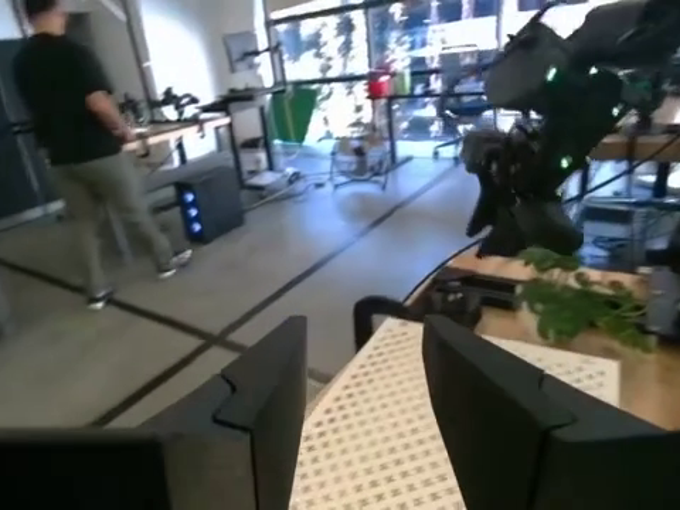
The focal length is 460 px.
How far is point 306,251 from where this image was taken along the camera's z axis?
10.585ft

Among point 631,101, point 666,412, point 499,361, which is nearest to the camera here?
point 499,361

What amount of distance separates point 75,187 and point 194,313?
37.43 inches

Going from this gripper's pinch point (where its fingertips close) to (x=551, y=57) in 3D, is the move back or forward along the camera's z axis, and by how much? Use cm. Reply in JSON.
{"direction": "forward", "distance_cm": 27.0}

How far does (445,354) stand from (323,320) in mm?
2294

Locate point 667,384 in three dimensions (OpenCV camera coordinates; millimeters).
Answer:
(393, 156, 555)

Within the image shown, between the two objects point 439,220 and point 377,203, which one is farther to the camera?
point 377,203

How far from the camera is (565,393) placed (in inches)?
2.72

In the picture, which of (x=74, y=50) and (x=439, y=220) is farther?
(x=439, y=220)

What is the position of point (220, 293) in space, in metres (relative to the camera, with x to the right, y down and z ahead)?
(-0.726, 0.236, 2.755)

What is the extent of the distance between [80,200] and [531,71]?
2.68m

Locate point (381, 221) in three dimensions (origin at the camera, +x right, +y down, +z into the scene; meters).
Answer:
(0.323, -0.259, 3.614)

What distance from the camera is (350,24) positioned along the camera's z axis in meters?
4.53

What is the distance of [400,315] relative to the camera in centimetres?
71.7

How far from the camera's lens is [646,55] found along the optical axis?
396 millimetres

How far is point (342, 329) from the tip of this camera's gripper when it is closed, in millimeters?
2177

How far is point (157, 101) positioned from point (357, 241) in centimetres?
207.7

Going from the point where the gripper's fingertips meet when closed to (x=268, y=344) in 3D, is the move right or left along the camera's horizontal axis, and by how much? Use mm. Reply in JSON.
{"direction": "left", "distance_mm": 20}

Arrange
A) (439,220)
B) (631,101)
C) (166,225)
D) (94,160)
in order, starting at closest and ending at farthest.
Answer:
(631,101)
(94,160)
(439,220)
(166,225)

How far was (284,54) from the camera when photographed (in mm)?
4842

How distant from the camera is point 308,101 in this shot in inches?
188.92

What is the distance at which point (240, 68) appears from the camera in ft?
14.30

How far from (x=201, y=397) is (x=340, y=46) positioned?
503.3 cm

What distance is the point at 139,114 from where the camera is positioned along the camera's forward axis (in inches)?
146.52

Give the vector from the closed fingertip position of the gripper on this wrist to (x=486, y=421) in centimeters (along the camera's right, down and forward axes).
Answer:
(1.7, 0.7, -3.4)

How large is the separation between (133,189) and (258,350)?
280.1 cm

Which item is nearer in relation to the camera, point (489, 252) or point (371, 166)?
point (489, 252)
